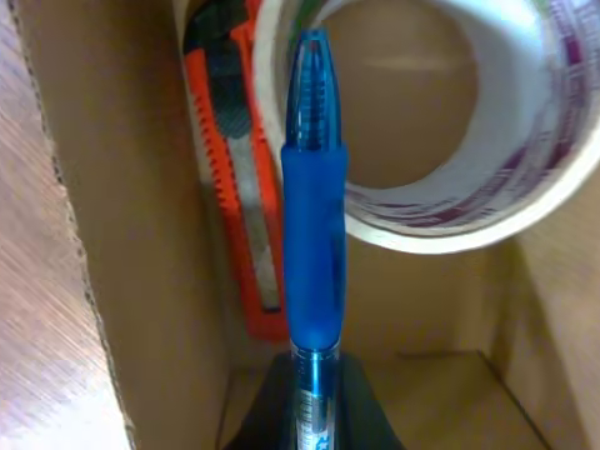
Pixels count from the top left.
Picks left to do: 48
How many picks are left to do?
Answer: 48 picks
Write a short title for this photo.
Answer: Pen Above a Box of Supplies
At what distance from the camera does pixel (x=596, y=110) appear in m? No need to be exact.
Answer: 0.10 m.
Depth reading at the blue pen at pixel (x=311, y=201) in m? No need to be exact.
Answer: That's 0.07 m.
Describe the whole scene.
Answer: A blue pen is held by dark gripper fingers above an open cardboard box. Inside the box are an orange utility knife and a roll of tape. A wood-grain surface shows beside the box on the left.
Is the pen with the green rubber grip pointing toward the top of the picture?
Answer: The pen's grip is blue, not green, and its tip does point toward the top.
